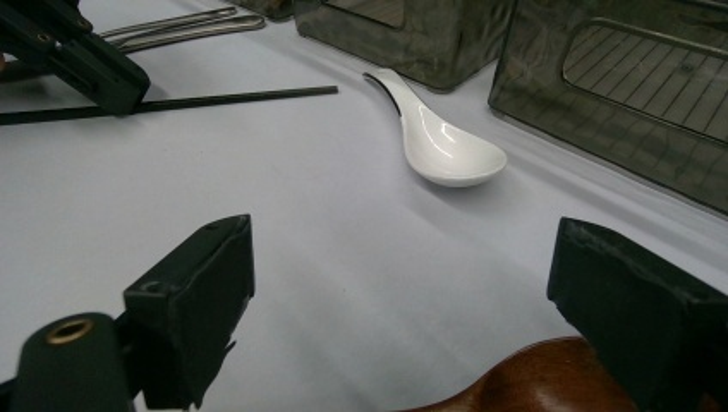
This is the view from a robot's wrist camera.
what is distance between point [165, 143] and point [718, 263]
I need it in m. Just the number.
0.269

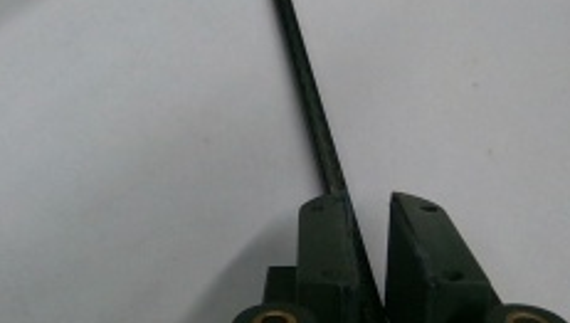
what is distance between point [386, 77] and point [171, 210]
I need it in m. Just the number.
0.066

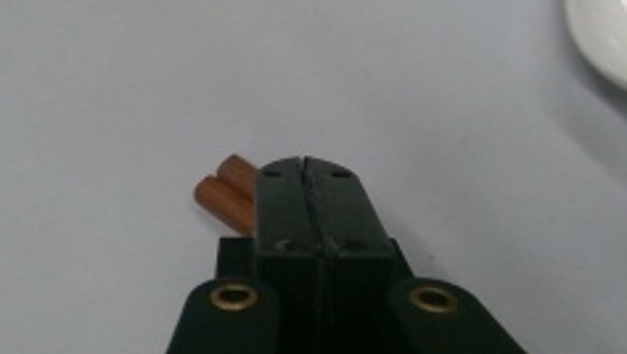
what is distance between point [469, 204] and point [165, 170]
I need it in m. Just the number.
0.079

